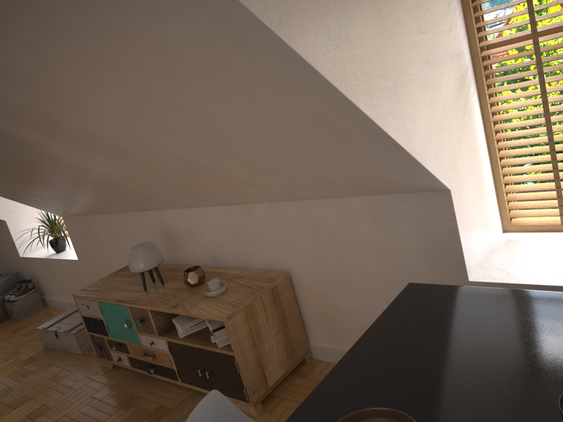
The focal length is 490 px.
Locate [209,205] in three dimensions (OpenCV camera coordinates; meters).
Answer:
(-0.49, 0.10, 3.30)

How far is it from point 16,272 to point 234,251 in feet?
12.9

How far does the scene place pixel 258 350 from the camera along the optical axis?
2.80m

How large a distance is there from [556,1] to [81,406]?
373 centimetres

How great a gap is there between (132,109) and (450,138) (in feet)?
4.71

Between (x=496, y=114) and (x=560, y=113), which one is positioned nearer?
(x=560, y=113)

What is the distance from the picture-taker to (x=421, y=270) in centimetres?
247

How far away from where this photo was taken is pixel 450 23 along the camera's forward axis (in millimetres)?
2373

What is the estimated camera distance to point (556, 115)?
248 centimetres

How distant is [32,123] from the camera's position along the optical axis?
2.43 meters

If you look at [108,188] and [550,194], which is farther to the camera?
[108,188]

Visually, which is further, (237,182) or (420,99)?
(237,182)

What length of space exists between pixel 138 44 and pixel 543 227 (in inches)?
88.8

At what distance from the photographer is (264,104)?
5.85ft

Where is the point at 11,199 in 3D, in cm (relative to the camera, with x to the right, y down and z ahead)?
(-244, 8, 440)

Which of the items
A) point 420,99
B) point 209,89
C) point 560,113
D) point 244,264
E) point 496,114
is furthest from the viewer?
point 244,264

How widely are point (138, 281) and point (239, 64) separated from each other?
253 cm

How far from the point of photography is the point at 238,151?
228 cm

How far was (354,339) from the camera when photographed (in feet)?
9.57

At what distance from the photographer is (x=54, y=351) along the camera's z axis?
14.5ft

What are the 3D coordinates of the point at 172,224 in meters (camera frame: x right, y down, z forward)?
(-0.83, 0.26, 3.68)

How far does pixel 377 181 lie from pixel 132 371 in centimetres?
250

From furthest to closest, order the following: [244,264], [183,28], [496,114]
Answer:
1. [244,264]
2. [496,114]
3. [183,28]
